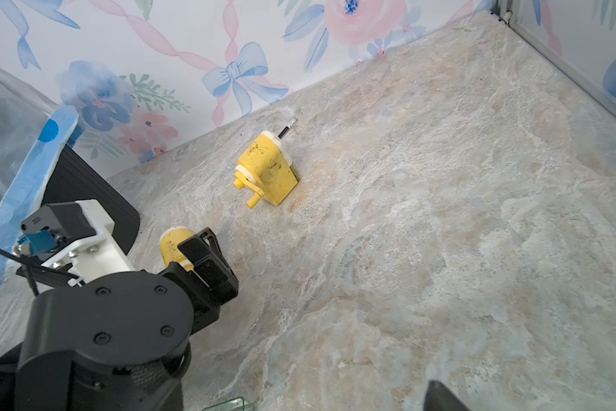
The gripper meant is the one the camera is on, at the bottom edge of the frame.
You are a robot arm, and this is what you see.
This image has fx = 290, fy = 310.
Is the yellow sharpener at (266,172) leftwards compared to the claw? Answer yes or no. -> yes
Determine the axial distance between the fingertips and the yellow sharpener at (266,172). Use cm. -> 33.2 cm
